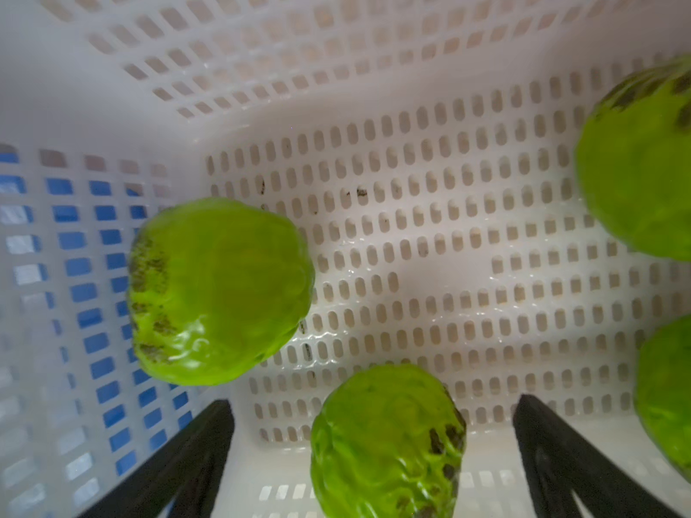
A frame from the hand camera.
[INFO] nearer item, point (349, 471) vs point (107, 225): point (349, 471)
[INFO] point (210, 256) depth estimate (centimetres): 11
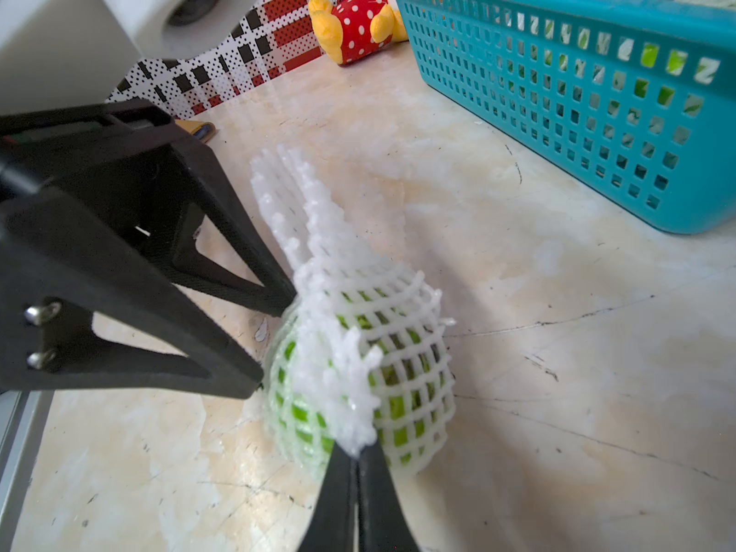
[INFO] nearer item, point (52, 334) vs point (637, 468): point (52, 334)
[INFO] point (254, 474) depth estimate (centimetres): 15
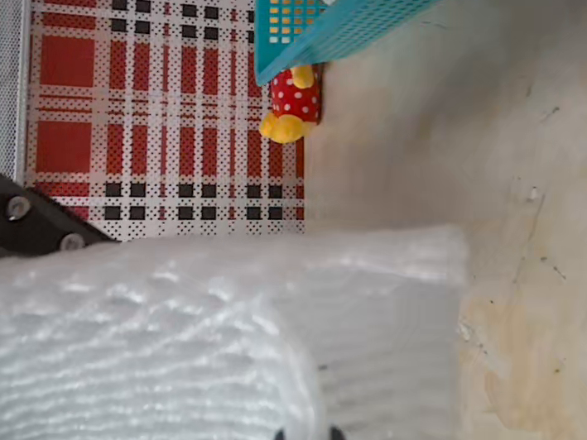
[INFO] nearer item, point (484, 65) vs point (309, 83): point (484, 65)
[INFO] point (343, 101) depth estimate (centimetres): 64
